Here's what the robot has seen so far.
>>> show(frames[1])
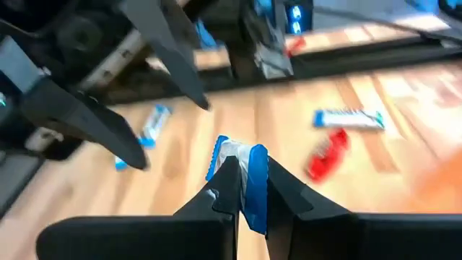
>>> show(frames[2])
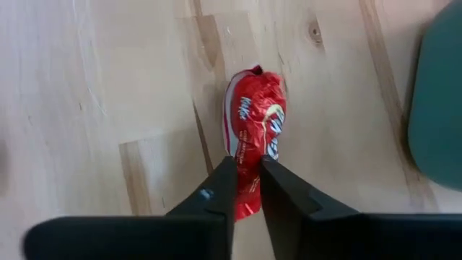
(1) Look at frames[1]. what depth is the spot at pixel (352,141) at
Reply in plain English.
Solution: The scene depth at the spot at pixel (352,141) is 31 centimeters.
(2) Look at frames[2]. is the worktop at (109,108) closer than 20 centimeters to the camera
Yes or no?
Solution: Yes.
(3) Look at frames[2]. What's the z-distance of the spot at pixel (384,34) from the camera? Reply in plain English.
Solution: The spot at pixel (384,34) has a depth from the camera of 15 centimeters.
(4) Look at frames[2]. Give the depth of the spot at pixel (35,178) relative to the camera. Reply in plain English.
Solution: The distance from the camera to the spot at pixel (35,178) is 12 centimeters.
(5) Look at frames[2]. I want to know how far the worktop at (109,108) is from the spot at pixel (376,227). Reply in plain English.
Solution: Taking depth into account, the worktop at (109,108) and the spot at pixel (376,227) are 13 centimeters apart.
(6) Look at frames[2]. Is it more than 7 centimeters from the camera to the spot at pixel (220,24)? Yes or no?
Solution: Yes.
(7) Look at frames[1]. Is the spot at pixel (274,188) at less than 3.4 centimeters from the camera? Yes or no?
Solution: No.
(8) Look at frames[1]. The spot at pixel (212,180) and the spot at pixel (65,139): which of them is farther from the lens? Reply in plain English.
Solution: As for the spot at pixel (212,180) and the spot at pixel (65,139), the farther away is the spot at pixel (65,139).
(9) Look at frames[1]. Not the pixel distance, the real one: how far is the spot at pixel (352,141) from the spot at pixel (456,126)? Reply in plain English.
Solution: Measured point to point, the spot at pixel (352,141) and the spot at pixel (456,126) are 13 centimeters apart.
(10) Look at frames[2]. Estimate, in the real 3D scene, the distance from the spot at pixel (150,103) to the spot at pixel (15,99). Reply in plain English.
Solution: The estimated distance from the spot at pixel (15,99) to the spot at pixel (150,103) is 7 centimeters.
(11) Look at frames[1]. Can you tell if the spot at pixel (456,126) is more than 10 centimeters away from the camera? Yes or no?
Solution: Yes.
